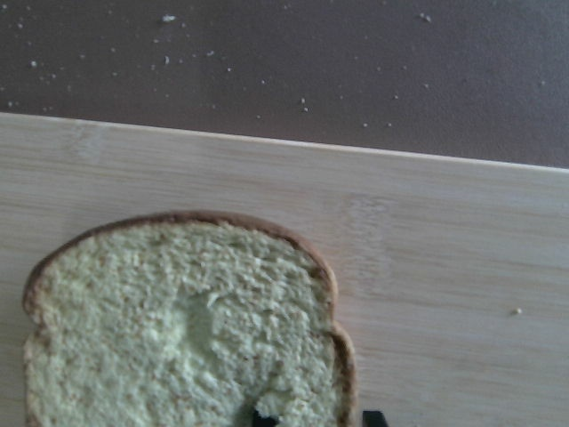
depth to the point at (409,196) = 15.2 cm.
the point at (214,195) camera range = 15.6 cm.
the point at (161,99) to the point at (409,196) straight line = 10.8 cm.
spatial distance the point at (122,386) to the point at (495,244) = 14.2 cm.
